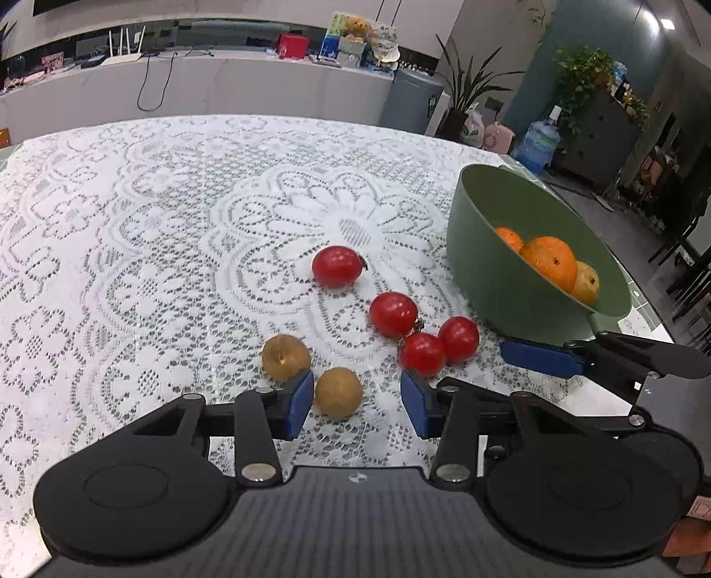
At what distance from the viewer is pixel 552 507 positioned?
44 millimetres

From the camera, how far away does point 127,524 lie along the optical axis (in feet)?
0.123

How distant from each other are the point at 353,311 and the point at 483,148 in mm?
2313

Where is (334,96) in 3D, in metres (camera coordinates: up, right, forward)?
(1.025, -0.116, 1.483)

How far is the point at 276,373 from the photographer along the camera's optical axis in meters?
0.171

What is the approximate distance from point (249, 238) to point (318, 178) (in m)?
0.128

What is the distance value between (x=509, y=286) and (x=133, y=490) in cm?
22.7

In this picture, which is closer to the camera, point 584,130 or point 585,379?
point 585,379

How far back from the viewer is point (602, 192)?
9.207 feet

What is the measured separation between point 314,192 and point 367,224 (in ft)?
0.213

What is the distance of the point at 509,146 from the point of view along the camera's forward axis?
6.483 feet

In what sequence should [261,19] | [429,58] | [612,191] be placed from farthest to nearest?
1. [612,191]
2. [429,58]
3. [261,19]

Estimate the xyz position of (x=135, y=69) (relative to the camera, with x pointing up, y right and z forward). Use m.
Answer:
(1.020, -0.995, 0.967)

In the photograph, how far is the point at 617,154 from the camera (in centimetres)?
240.2

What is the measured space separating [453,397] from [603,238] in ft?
8.230

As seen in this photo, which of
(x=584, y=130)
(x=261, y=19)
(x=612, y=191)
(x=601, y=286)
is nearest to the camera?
(x=601, y=286)

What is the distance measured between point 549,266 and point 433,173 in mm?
301

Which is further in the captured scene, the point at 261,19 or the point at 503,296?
the point at 261,19

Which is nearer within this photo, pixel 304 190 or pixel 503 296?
pixel 503 296

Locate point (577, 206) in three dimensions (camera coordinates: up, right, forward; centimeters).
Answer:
(70.1, 171.8, 210.0)

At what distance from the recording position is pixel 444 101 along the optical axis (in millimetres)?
1647

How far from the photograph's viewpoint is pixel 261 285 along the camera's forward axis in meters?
0.228

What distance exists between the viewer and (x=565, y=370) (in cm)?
15.8
